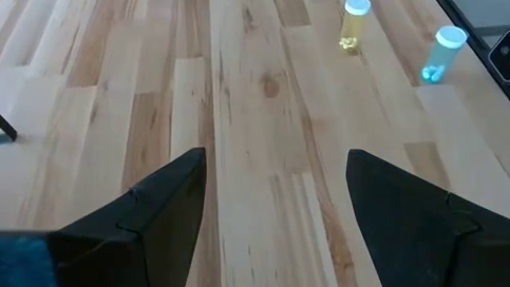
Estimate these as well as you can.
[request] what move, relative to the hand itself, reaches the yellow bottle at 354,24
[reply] Right: 10.5 cm, up: 1.0 cm, forward: 30.3 cm
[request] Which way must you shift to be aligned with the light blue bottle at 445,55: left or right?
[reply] Right
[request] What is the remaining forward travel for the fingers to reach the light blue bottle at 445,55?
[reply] ~25.3 cm
